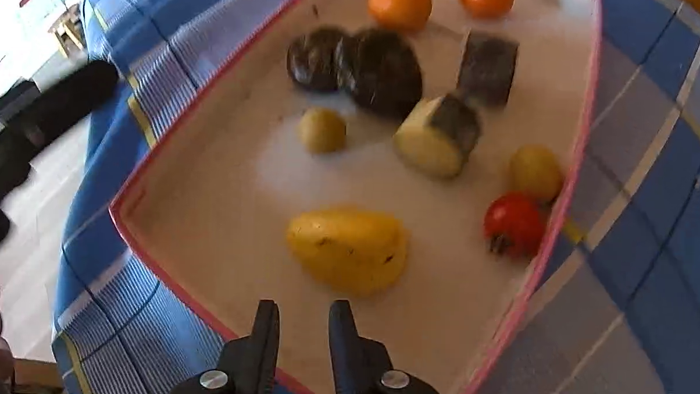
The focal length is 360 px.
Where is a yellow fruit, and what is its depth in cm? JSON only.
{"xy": [354, 251], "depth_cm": 12.8}
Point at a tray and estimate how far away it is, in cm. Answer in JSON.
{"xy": [205, 211], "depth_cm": 19.0}
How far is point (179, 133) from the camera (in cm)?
19.0
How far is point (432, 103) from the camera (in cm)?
14.4
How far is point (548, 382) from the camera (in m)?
0.11
